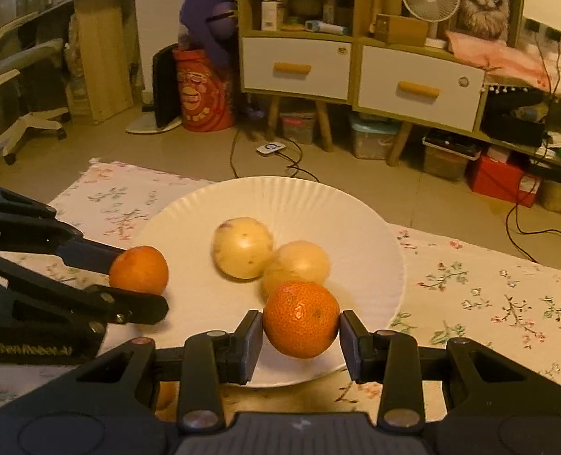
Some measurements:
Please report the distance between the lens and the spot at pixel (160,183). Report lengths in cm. I'd say 39.9 cm.
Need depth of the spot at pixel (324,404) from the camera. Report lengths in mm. Depth: 192 mm.
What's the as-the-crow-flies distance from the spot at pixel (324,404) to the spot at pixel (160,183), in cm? Roughly 31.6 cm in a straight line.
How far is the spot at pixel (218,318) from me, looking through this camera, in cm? Estimated at 24.3 cm.
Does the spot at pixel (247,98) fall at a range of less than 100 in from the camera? yes
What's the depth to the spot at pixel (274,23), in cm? About 95.3 cm.
